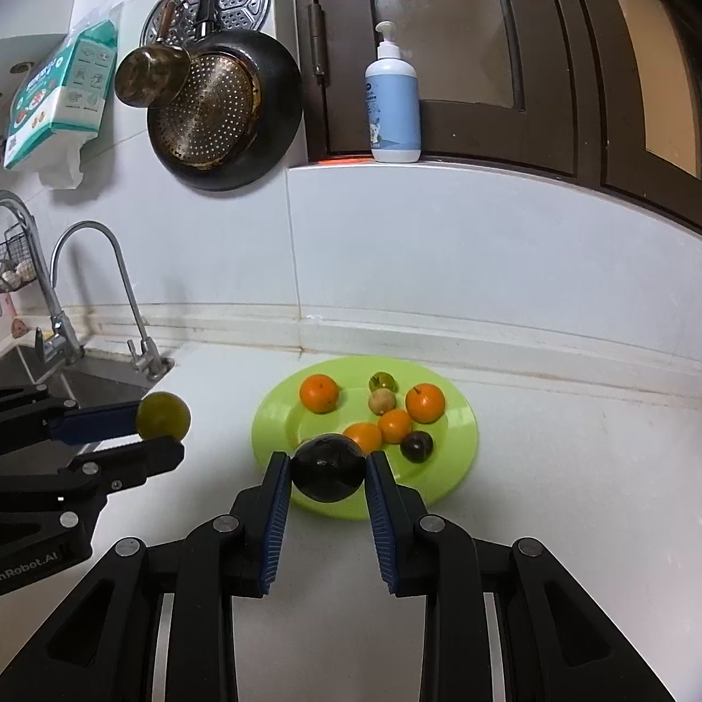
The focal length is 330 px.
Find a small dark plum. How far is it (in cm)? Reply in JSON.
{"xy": [418, 445], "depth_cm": 27.5}
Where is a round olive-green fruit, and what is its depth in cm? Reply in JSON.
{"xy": [162, 415], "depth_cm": 14.3}
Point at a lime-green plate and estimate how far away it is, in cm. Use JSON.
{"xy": [458, 431], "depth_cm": 29.7}
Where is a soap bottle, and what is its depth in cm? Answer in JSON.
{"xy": [393, 103], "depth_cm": 26.8}
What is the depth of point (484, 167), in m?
0.314
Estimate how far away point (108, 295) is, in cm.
54.3
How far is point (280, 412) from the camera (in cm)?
34.0
